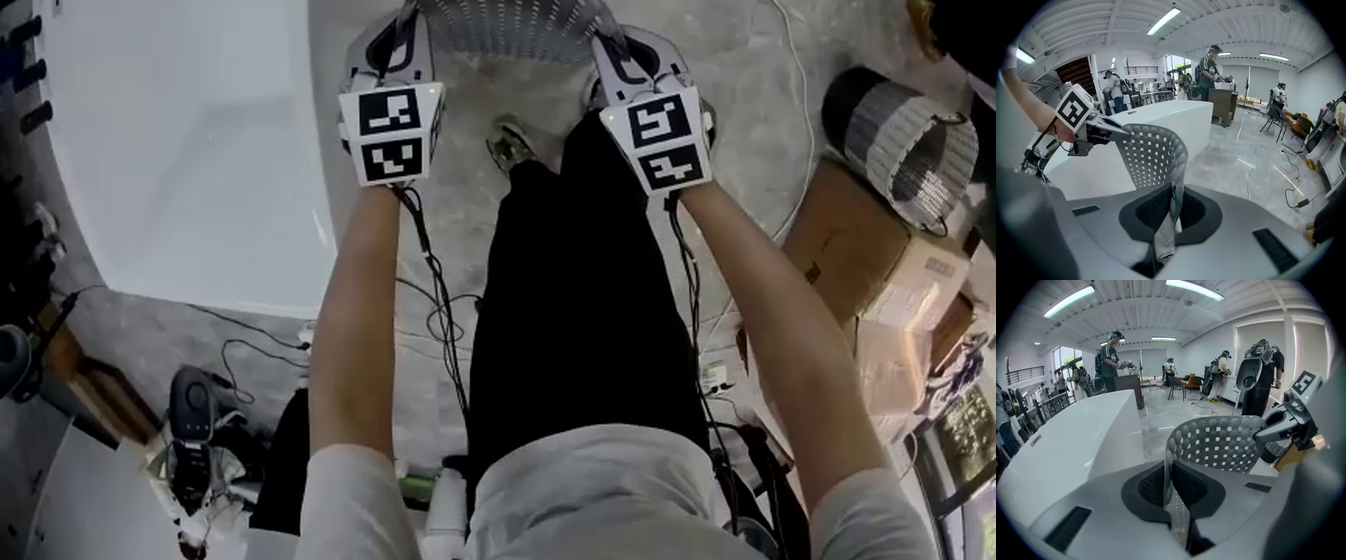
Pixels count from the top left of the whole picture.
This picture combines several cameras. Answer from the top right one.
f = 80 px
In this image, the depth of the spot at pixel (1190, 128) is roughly 27 inches.
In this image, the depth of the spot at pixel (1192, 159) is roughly 36 inches.
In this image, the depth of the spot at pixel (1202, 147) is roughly 41 inches.
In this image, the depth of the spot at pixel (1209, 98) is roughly 59 inches.
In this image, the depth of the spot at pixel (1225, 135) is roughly 50 inches.
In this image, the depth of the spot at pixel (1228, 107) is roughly 52 inches.
